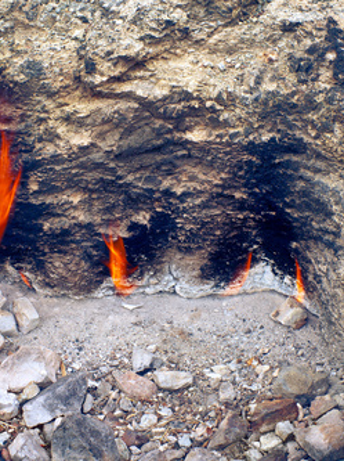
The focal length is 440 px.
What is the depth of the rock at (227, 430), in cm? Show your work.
Edges: (236, 411), (209, 449)
Physical size ≈ 26.0 cm
Size in pixels = √((236 − 209)² + (449 − 411)²) = 47 px
Distance from the camera = focal length × physical size / size in pixels = 440 × 26.0 / 47 = 243.4 cm
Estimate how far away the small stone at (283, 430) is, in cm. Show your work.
Edges: (277, 422), (291, 436)
Physical size ≈ 11.1 cm
Size in pixels = √((291 − 277)² + (436 − 422)²) = 20 px
Distance from the camera = focal length × physical size / size in pixels = 440 × 11.1 / 20 = 244.2 cm
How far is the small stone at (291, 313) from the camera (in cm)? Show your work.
Edges: (280, 324), (301, 303)
Physical size ≈ 20.7 cm
Size in pixels = √((301 − 280)² + (324 − 303)²) = 30 px
Distance from the camera = focal length × physical size / size in pixels = 440 × 20.7 / 30 = 303.6 cm
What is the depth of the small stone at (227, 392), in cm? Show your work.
Edges: (227, 381), (227, 402)
Physical size ≈ 12.8 cm
Size in pixels = 402 − 381 = 21 px
Distance from the camera = focal length × physical size / size in pixels = 440 × 12.8 / 21 = 268.2 cm
